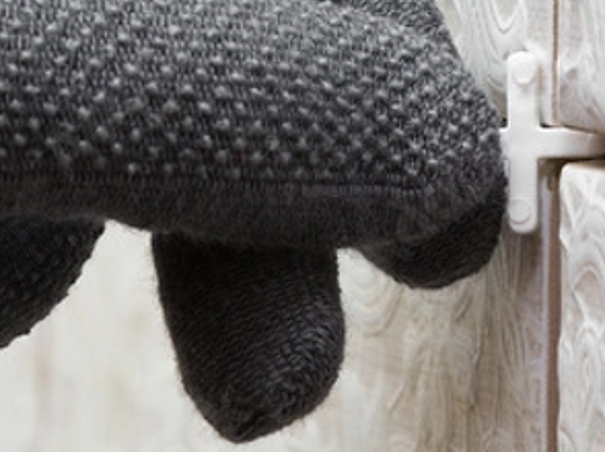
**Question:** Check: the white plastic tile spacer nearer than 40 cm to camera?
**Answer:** Yes

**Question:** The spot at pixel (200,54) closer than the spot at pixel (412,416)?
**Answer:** Yes

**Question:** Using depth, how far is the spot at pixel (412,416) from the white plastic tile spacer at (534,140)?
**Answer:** 5.9 cm

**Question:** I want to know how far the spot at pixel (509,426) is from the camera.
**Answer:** 27.5 cm

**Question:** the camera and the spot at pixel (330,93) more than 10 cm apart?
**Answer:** Yes

